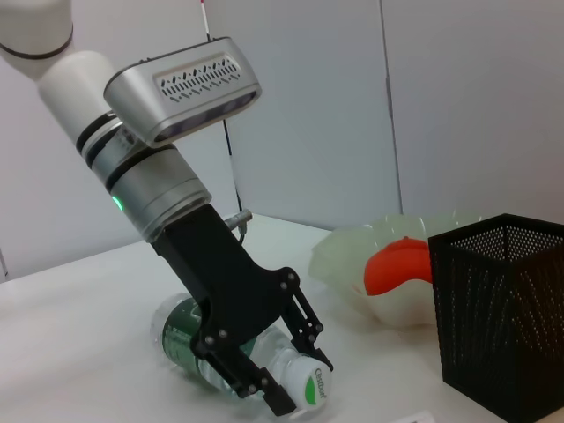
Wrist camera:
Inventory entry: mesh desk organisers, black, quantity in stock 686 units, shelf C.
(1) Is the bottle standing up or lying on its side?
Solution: Lying on its side
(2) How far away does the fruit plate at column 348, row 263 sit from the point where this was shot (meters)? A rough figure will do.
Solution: 0.57
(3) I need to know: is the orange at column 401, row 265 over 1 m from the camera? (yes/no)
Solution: No
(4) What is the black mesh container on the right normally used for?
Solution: It is normally used for holding pens and other small desk items.
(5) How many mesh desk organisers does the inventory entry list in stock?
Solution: The entry lists 686 units in stock.
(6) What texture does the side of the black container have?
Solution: It has a mesh texture full of tiny holes.
